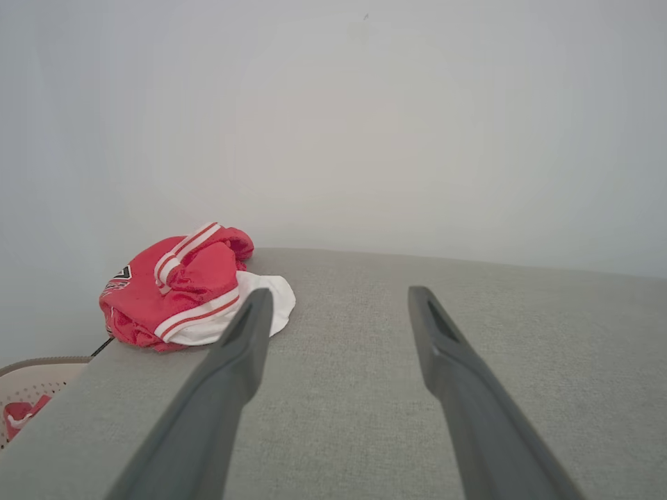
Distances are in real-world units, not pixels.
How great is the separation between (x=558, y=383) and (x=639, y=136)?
1.658 ft

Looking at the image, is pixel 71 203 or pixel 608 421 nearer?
pixel 608 421

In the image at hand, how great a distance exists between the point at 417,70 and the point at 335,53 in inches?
5.15

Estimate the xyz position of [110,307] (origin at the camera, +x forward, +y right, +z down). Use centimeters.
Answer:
(35.5, -22.9, 6.0)

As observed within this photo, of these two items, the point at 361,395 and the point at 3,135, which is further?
the point at 3,135

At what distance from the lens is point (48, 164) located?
26.45 inches

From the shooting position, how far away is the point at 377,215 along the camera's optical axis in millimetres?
635

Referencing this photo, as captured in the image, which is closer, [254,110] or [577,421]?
[577,421]

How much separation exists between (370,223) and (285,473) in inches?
18.62

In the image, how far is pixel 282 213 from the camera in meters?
0.657

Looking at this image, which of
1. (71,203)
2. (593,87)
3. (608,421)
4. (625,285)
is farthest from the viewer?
(71,203)

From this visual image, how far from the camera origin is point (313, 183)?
2.039 ft

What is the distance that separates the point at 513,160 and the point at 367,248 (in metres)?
0.303

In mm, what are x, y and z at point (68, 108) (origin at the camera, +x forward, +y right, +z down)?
(616, -487, -260)

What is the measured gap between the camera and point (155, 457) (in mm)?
58

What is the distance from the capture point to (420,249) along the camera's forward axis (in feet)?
2.158

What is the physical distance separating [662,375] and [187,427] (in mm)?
385

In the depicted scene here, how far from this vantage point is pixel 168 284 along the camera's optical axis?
0.340 meters

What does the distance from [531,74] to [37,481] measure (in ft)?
2.361

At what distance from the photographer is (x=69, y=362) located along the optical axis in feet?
2.123

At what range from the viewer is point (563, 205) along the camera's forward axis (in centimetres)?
59.1

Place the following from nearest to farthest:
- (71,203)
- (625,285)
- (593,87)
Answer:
(625,285), (593,87), (71,203)

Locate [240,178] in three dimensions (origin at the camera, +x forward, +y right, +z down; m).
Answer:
(0.637, -0.174, -0.133)
